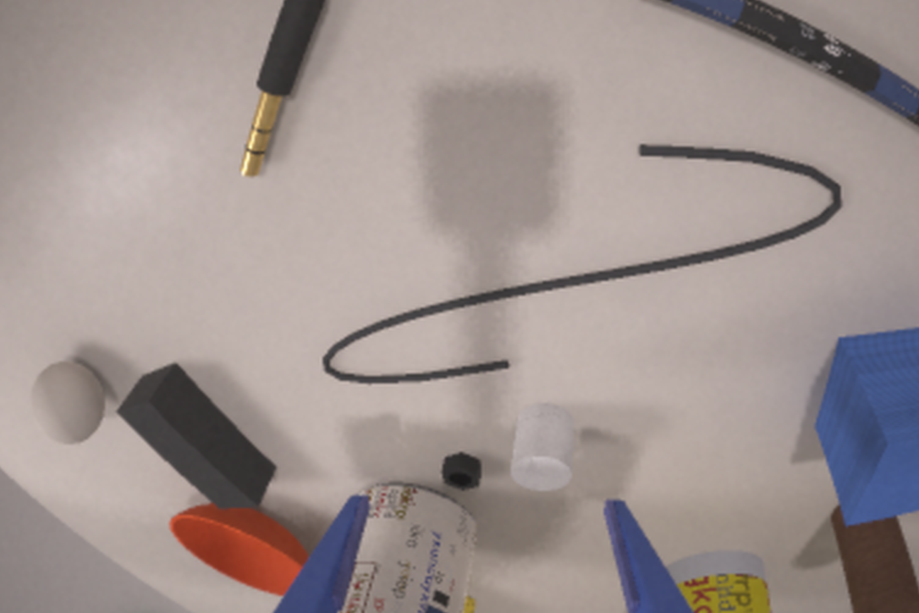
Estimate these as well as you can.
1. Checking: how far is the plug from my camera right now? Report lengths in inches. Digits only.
4.7
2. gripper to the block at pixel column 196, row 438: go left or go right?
left
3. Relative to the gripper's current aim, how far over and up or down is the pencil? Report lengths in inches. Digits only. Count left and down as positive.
-3.0, -5.2
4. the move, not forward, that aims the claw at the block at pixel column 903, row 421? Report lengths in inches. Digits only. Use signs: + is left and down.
-5.1, -1.2
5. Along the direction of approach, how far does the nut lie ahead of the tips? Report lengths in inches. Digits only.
2.5
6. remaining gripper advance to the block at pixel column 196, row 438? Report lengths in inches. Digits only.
2.4
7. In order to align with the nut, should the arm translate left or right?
left
